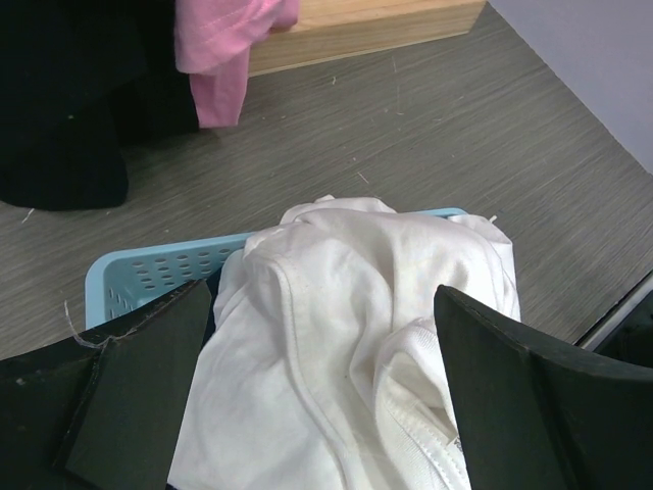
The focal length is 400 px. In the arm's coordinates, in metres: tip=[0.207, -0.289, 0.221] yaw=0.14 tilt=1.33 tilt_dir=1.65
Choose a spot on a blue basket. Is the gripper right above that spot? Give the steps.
Blue basket: at (126, 280)
Going straight down, the gripper lands at: (298, 325)
Gap right in the image ≈ -0.110 m
Gap up in the image ≈ 0.053 m
Image right, in the arm's axes = (cos(yaw), sin(yaw)) = (cos(0.14), sin(0.14)) = (0.990, 0.140)
Image up, in the arm's axes = (-sin(yaw), cos(yaw)) = (-0.140, 0.990)
Move = gap right × image right + gap up × image up = -0.110 × (0.990, 0.140) + 0.053 × (-0.140, 0.990) = (-0.116, 0.037) m
New position = tip + move = (0.207, -0.289) + (-0.116, 0.037) = (0.091, -0.252) m
Length of the move = √((-0.116)² + 0.037²) = 0.122 m
Lined up (within 0.02 m)? 0.122 ≥ 0.02, so no
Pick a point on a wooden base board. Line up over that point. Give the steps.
Wooden base board: at (334, 30)
Going straight down, the gripper lands at: (298, 325)
Gap right in the image ≈ 0.046 m
Gap up in the image ≈ 0.366 m
Image right, in the arm's axes = (cos(yaw), sin(yaw)) = (cos(0.14), sin(0.14)) = (0.990, 0.140)
Image up, in the arm's axes = (-sin(yaw), cos(yaw)) = (-0.140, 0.990)
Move = gap right × image right + gap up × image up = 0.046 × (0.990, 0.140) + 0.366 × (-0.140, 0.990) = (-0.006, 0.369) m
New position = tip + move = (0.207, -0.289) + (-0.006, 0.369) = (0.201, 0.080) m
Length of the move = √((-0.006)² + 0.369²) = 0.369 m
Already lined up (within 0.02 m)? 0.369 ≥ 0.02, so no
